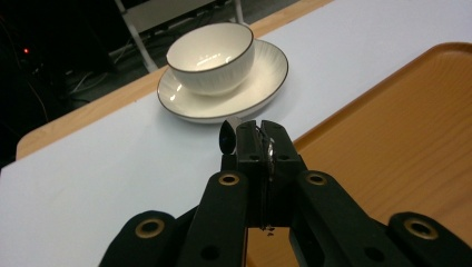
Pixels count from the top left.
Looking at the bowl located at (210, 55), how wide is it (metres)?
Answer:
0.107 metres
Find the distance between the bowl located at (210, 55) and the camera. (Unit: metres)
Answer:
0.354 metres
